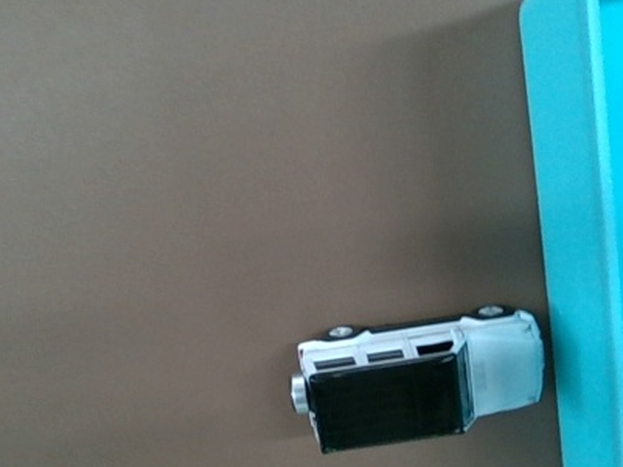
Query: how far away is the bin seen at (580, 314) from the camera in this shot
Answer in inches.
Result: Close to 10.1 inches.
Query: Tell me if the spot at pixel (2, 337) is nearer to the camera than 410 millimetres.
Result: Yes.
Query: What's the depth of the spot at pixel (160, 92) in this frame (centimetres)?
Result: Its depth is about 30.4 centimetres.
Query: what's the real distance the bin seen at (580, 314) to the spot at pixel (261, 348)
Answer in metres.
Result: 0.161 metres
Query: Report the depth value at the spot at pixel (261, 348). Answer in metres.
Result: Around 0.324 metres.
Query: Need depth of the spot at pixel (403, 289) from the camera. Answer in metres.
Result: I'd say 0.319 metres.
